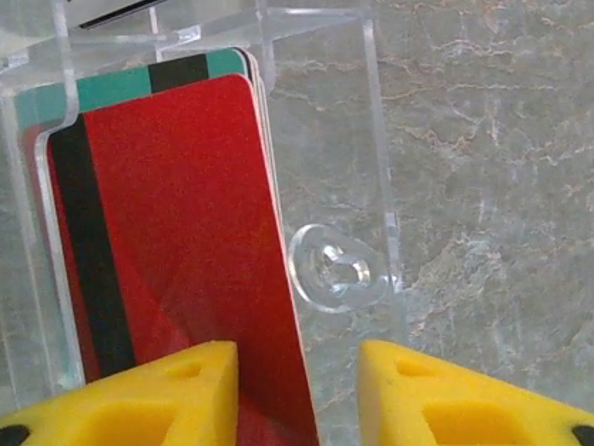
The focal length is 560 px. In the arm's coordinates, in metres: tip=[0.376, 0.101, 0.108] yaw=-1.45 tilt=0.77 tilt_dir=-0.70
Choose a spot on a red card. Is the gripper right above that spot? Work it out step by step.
Red card: at (180, 277)
Going straight down, the gripper lands at: (301, 367)
Error right in the picture ≈ -0.016 m
Error up in the picture ≈ 0.015 m
Picture right, in the arm's axes = (cos(yaw), sin(yaw)) = (cos(-1.45), sin(-1.45)) = (0.121, -0.993)
Picture up, in the arm's axes = (-sin(yaw), cos(yaw)) = (0.993, 0.121)
Move = error right × picture right + error up × picture up = -0.016 × (0.121, -0.993) + 0.015 × (0.993, 0.121) = (0.013, 0.018) m
Target = tip + move = (0.376, 0.101) + (0.013, 0.018) = (0.389, 0.119) m
Length of the move = √(0.013² + 0.018²) = 0.022 m
Lined up (within 0.02 m)? 0.022 ≥ 0.02, so no
